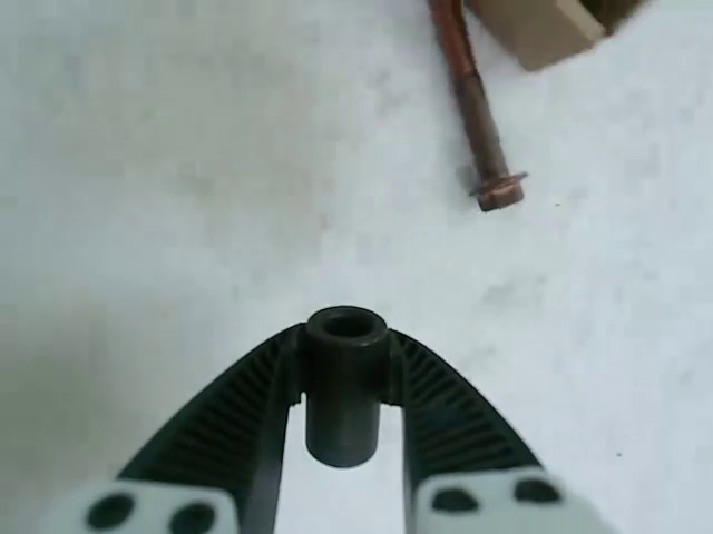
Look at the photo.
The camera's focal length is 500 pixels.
lens-to-rusty brown bolt seen at x=474, y=111 distance: 17.4 cm
the short black sleeve seen at x=343, y=412 major axis length: 4.0 cm
estimated width of the short black sleeve seen at x=343, y=412: 1.9 cm
depth at the short black sleeve seen at x=343, y=412: 12.0 cm
the cardboard box seen at x=546, y=27 camera depth: 14.5 cm
